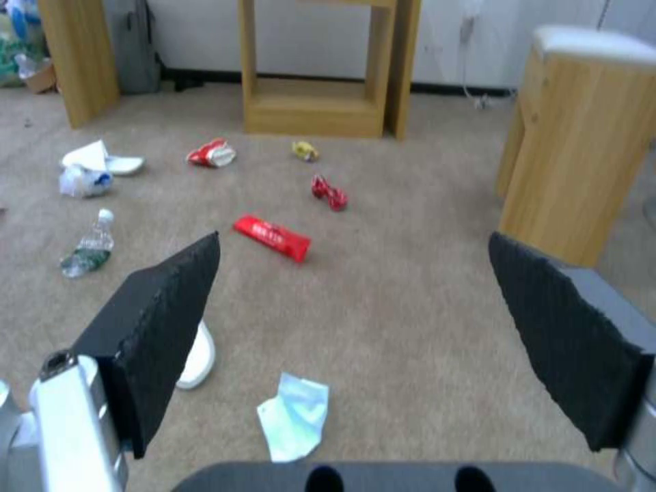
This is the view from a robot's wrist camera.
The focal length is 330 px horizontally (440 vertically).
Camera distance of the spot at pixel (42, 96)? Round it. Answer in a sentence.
The distance from the camera to the spot at pixel (42, 96) is 61 in.

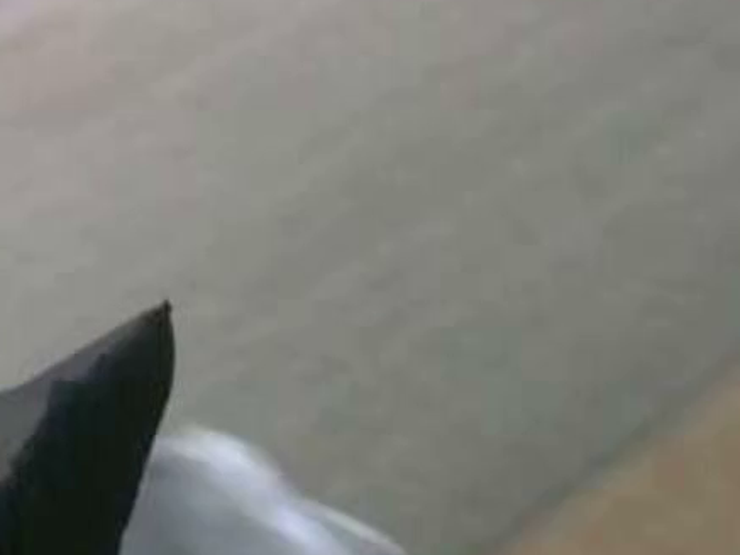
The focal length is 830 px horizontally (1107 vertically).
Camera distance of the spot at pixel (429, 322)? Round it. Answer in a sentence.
The distance from the camera to the spot at pixel (429, 322) is 36 in.

